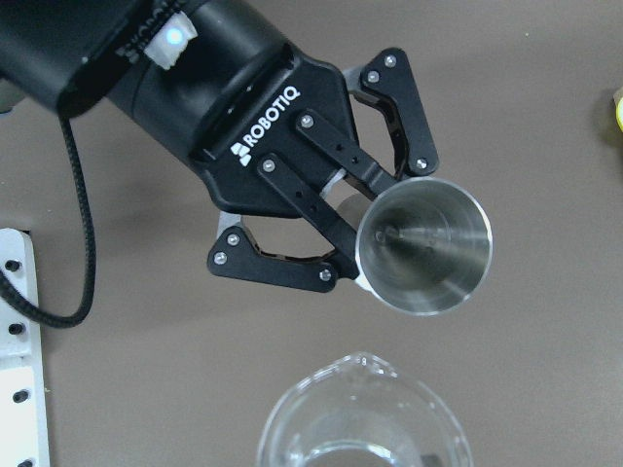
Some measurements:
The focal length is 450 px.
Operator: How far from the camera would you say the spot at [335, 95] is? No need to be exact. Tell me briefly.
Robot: 202 millimetres or so.
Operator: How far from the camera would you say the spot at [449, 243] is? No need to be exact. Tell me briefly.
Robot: 177 millimetres or so.
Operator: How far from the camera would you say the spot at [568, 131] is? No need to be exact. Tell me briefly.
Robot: 426 millimetres or so.
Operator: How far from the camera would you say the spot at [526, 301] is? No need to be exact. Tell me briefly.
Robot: 400 millimetres or so.
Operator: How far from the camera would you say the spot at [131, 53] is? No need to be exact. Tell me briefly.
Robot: 147 millimetres or so.
